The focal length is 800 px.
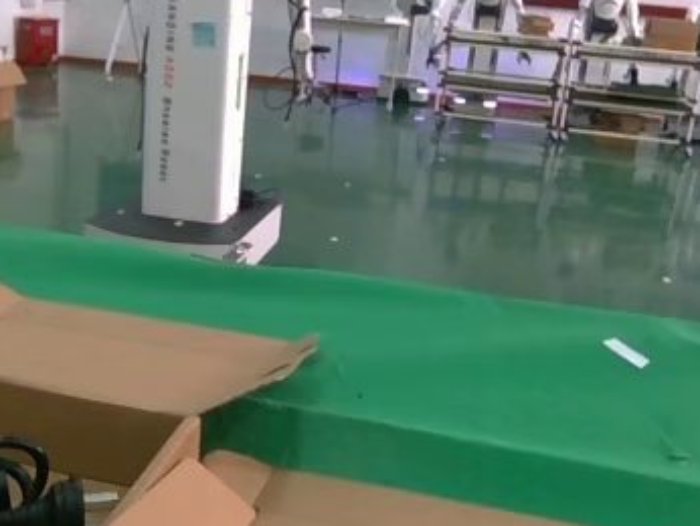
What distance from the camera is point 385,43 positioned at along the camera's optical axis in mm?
6243

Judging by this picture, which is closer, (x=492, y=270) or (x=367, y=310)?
(x=367, y=310)

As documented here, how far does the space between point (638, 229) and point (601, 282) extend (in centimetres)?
85.6

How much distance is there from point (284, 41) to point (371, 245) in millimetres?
3227

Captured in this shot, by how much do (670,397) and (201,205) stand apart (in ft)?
7.088

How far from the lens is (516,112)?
6023mm

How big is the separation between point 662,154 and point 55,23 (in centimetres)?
501.5

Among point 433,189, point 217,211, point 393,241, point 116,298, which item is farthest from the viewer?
point 433,189

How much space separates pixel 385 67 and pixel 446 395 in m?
5.934

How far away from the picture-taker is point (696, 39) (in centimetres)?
553.9

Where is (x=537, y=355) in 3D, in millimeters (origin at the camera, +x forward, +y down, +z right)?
(657, 75, 152)

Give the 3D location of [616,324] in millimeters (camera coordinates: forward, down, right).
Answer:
(730, 56, 241)

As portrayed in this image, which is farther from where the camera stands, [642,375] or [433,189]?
[433,189]

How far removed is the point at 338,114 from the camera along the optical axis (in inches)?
232.26

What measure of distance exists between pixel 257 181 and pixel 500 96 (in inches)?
105.29

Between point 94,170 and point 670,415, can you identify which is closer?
point 670,415

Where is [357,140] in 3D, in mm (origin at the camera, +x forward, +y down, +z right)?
(5117, -794, 43)

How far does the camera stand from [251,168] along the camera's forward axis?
14.034 ft

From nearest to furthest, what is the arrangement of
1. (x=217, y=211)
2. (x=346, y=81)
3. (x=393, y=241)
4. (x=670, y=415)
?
1. (x=670, y=415)
2. (x=217, y=211)
3. (x=393, y=241)
4. (x=346, y=81)

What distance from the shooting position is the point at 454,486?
489 mm

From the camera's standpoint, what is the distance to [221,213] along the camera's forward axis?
8.714 ft

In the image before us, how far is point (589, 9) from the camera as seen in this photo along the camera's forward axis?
5752mm

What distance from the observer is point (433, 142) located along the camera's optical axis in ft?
17.374
